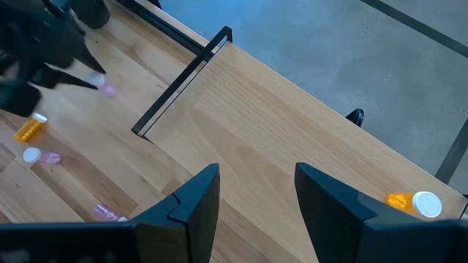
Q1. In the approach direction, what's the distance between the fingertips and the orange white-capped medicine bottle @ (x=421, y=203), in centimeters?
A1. 11.3

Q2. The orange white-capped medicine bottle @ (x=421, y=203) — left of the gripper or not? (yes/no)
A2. No.

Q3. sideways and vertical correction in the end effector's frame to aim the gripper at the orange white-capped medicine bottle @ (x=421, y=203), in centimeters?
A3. right 18.4 and down 10.5

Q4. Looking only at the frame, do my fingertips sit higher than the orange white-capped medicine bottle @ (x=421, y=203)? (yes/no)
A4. Yes.

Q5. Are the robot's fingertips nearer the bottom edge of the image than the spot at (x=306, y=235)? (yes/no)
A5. No.

